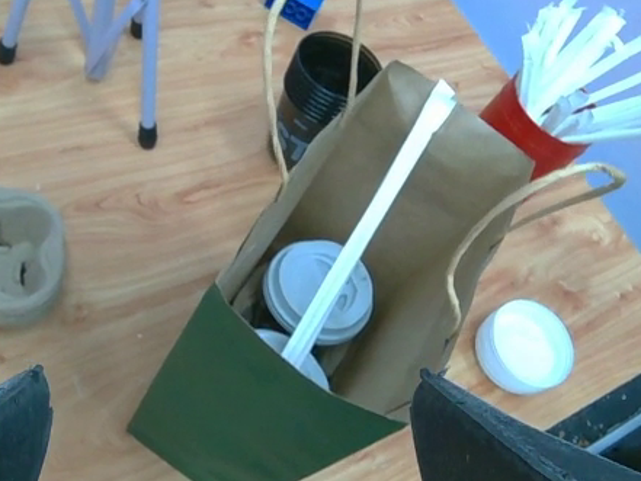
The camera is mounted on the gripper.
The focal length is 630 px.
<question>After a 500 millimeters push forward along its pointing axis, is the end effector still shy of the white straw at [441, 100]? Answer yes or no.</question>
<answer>no</answer>
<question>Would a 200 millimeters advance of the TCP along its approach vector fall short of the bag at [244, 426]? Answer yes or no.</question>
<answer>no</answer>
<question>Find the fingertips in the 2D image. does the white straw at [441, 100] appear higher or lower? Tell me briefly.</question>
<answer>In the 2D image, the white straw at [441, 100] appears higher than the fingertips.</answer>
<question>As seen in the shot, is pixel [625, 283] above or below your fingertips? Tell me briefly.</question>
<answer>In the shot, pixel [625, 283] is above the fingertips.</answer>
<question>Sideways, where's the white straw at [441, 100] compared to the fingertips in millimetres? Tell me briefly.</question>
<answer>From here, 128 millimeters to the right.</answer>
